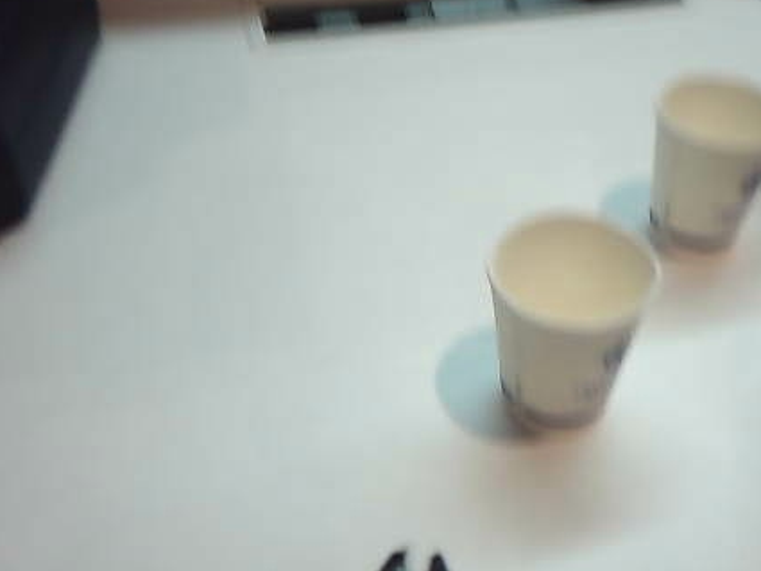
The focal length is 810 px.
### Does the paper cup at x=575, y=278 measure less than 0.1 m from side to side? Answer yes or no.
yes

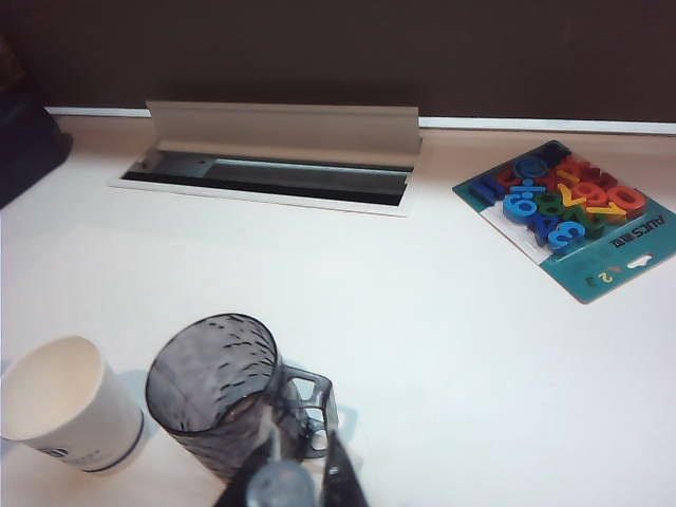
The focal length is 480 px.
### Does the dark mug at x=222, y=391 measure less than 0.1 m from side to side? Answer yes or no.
yes

